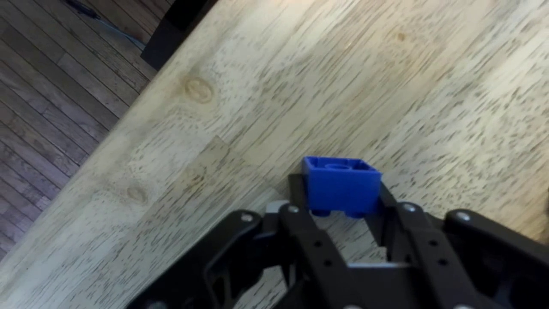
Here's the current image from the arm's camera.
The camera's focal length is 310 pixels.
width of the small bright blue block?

approximately 3.3 centimeters

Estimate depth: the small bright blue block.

approximately 13.8 centimeters

